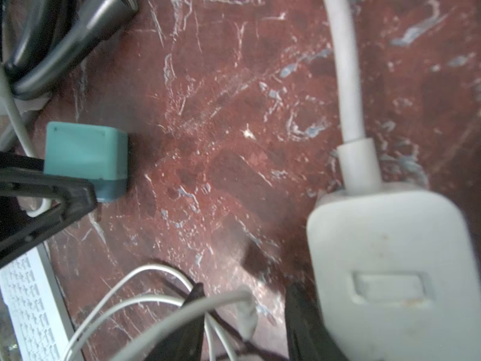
> gripper pushed 7 cm where it points... still short of the white keyboard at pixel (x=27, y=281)? Answer yes or no.
Yes
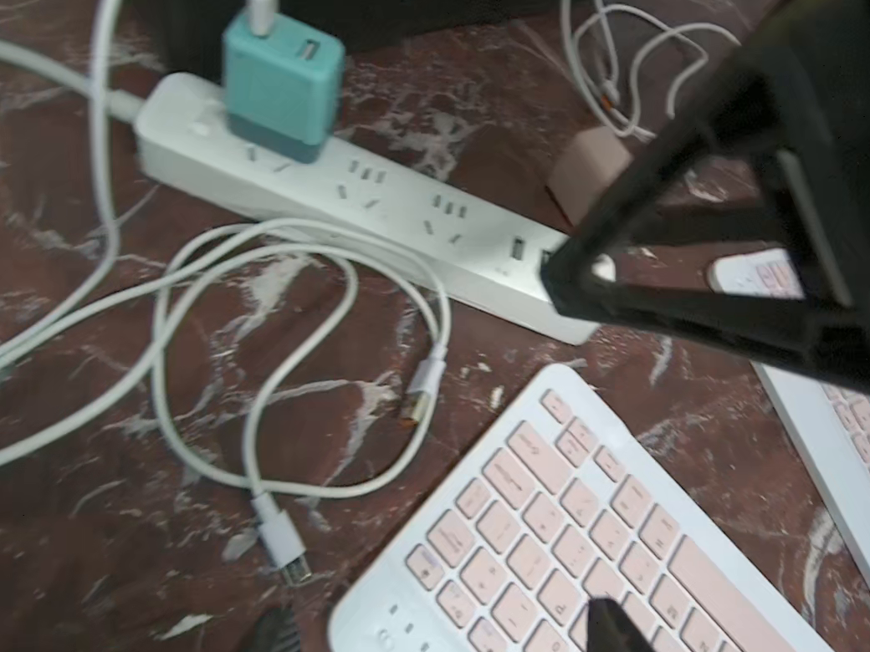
> gripper pushed 10 cm where it points... still short of the teal charger at pixel (x=282, y=68)? Answer yes or no.
Yes
